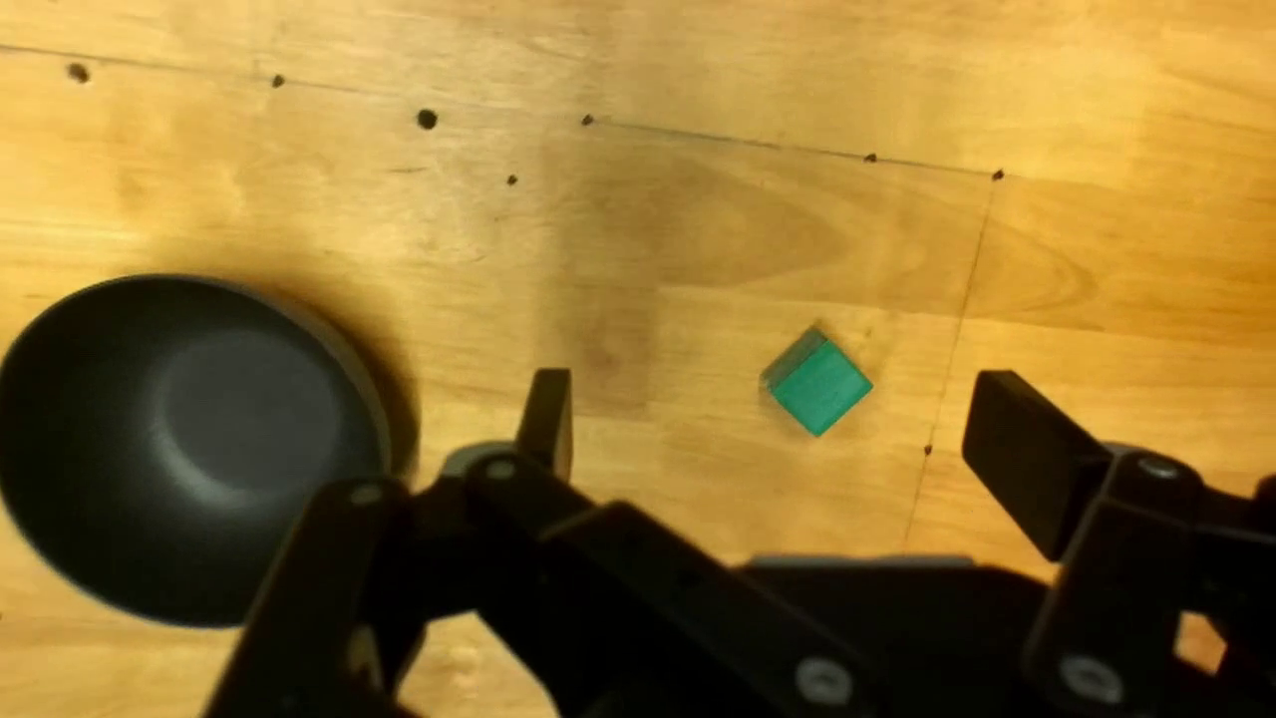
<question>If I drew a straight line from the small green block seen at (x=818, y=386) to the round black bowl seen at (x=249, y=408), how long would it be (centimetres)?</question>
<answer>28.8 cm</answer>
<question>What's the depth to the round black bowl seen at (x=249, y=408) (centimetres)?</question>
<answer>37.7 cm</answer>
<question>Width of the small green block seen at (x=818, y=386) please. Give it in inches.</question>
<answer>1.6 in</answer>
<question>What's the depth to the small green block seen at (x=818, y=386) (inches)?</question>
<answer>13.7 in</answer>
